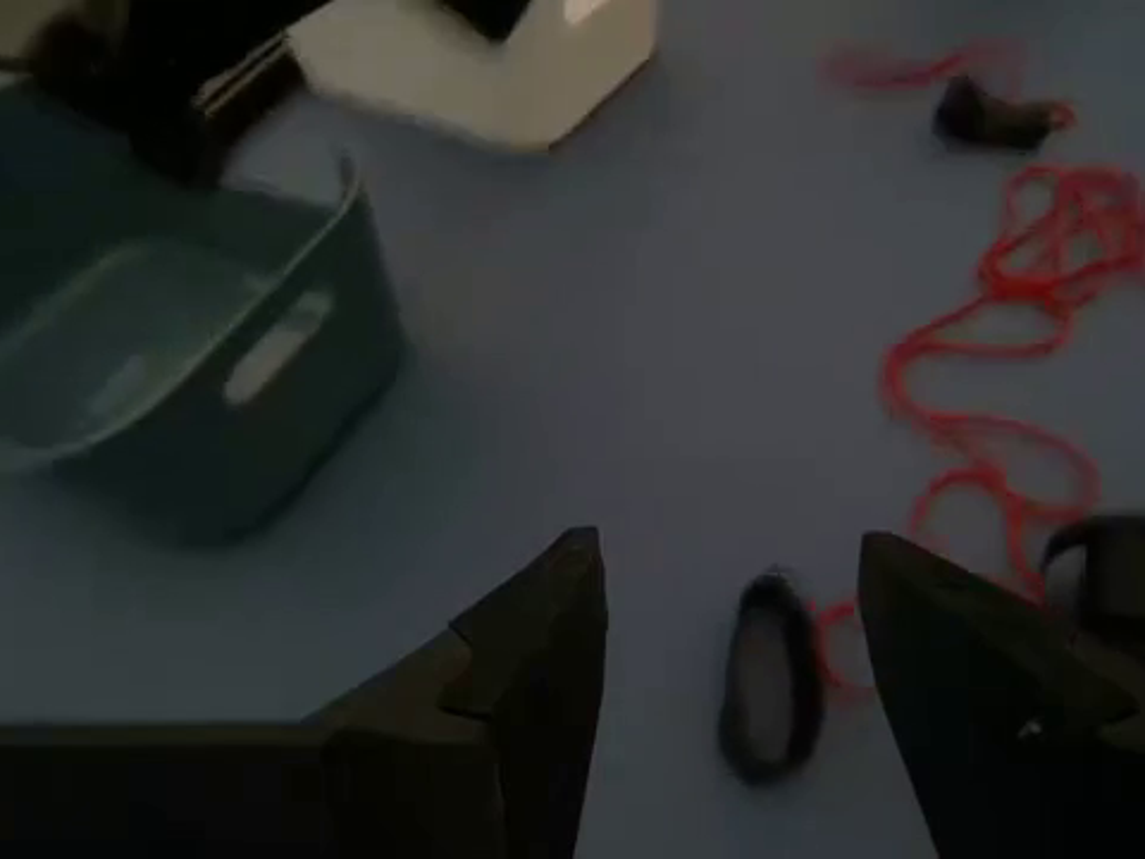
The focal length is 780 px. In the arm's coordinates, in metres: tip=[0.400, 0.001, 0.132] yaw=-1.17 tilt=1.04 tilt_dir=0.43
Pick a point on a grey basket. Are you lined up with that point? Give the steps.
Grey basket: at (151, 332)
Spot straight below the gripper: (730, 803)
Offset right in the picture ≈ -0.241 m
Offset up in the picture ≈ 0.190 m
Picture right, in the arm's axes = (cos(yaw), sin(yaw)) = (cos(-1.17), sin(-1.17)) = (0.390, -0.921)
Picture up, in the arm's axes = (-sin(yaw), cos(yaw)) = (0.921, 0.390)
Move = offset right * picture right + offset up * picture up = -0.241 * (0.390, -0.921) + 0.190 * (0.921, 0.390) = (0.081, 0.296) m
Goal = tip + move = (0.400, 0.001) + (0.081, 0.296) = (0.481, 0.297) m
Distance to move = sqrt(0.081^2 + 0.296^2) = 0.307 m
Lined up (within 0.02 m)? 0.307 >= 0.02, so no
